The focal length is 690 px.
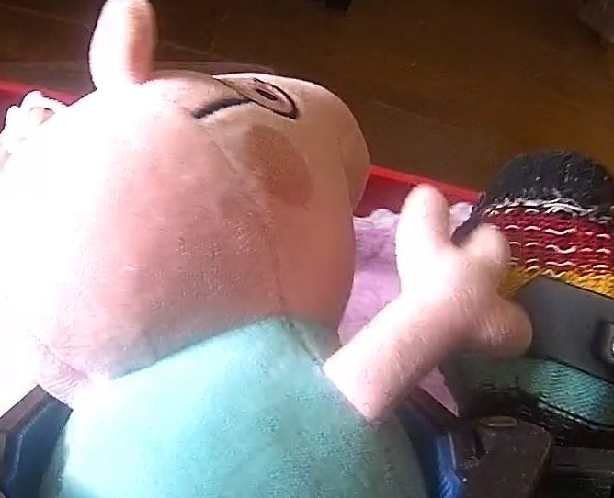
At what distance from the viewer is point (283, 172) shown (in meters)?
0.116

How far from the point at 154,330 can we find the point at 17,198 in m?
0.032

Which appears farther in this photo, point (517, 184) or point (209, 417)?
point (517, 184)

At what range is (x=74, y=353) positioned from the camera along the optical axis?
0.103 meters

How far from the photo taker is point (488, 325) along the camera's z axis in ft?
0.366

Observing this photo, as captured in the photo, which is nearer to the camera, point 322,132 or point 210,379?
point 210,379

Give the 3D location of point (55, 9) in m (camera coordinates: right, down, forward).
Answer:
(-0.322, -0.312, 0.812)

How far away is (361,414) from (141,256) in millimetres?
41

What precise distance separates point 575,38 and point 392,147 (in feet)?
1.834

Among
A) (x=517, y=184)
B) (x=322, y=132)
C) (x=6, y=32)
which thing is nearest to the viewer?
(x=322, y=132)

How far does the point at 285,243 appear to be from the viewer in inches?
4.39

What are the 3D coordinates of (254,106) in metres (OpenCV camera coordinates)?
(-0.009, -0.025, 0.120)

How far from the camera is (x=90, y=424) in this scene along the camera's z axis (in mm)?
102

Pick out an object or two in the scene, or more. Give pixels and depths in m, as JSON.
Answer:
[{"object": "sock", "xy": [560, 216], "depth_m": 0.165}, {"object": "pink pig plush", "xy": [183, 234], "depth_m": 0.105}]

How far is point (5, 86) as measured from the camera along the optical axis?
25.0 centimetres

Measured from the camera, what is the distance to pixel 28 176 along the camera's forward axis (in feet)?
0.352

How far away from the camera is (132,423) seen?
0.328ft
